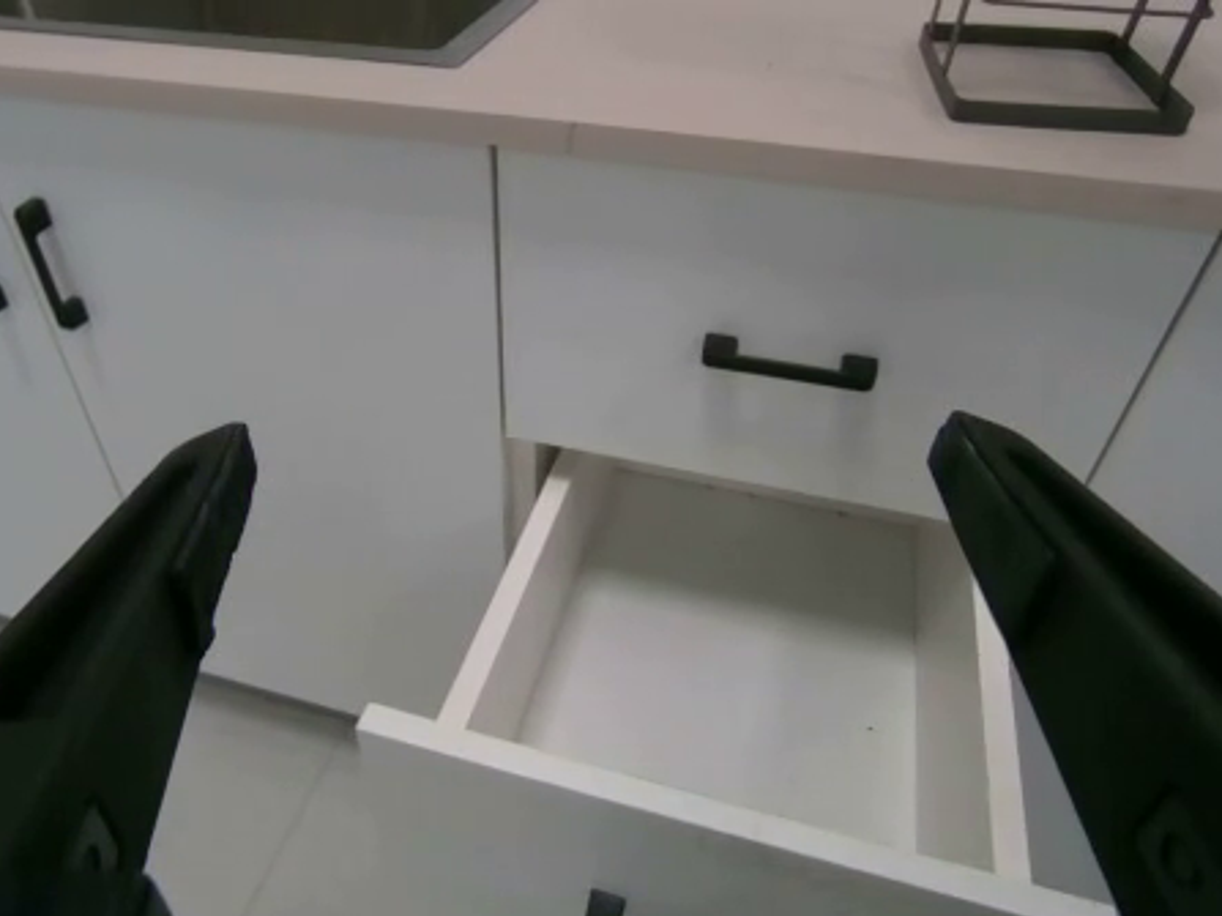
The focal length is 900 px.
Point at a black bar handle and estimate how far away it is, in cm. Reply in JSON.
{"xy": [31, 214], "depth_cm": 62.9}
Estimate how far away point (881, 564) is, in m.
0.785
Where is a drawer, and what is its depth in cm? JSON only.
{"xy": [1010, 304], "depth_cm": 49.0}
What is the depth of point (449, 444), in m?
0.669
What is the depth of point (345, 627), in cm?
85.3
